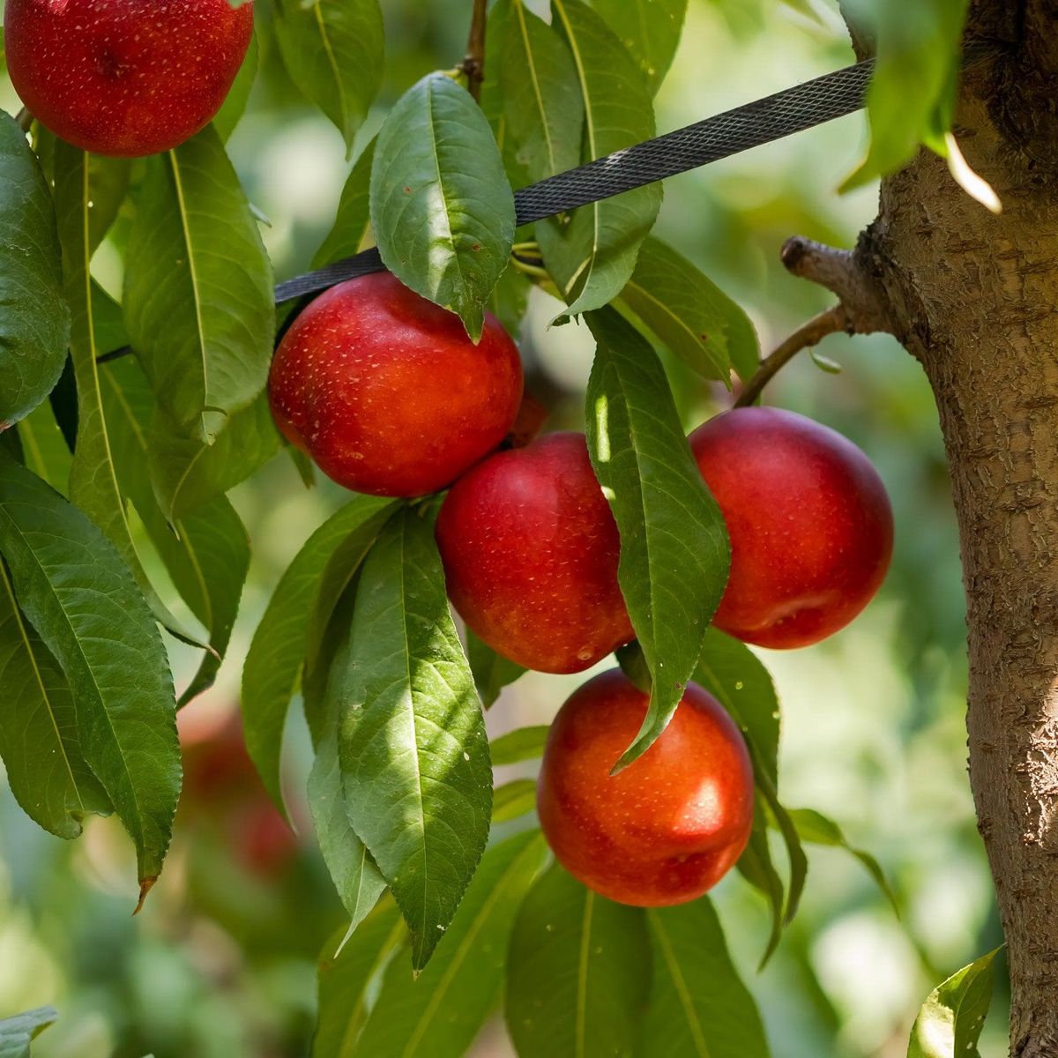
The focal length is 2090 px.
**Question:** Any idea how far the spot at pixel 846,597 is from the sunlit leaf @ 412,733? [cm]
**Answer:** 14.3 centimeters

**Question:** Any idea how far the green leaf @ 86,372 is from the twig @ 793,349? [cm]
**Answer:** 21.1 centimeters

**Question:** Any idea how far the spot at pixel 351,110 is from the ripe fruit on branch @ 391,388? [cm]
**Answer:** 15.0 centimeters

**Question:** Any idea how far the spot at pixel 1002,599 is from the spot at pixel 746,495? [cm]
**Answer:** 8.1 centimeters

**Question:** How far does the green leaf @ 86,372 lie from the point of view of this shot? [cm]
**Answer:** 58.8 centimeters

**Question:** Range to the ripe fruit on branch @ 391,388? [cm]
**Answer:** 57.0 centimeters

